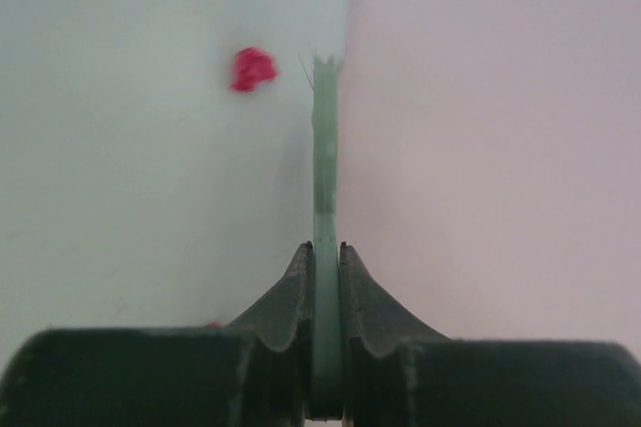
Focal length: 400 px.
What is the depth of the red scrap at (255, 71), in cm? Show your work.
Real span ≈ 3.7 cm
Endpoints: (252, 91), (259, 48)
Apparent span = √((259 − 252)² + (91 − 48)²) = 44 px
Depth = focal length × real span / apparent span = 400 × 3.7 / 44 = 33.6 cm
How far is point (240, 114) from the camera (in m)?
0.341
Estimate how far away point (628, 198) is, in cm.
31.7
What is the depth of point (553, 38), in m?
0.349
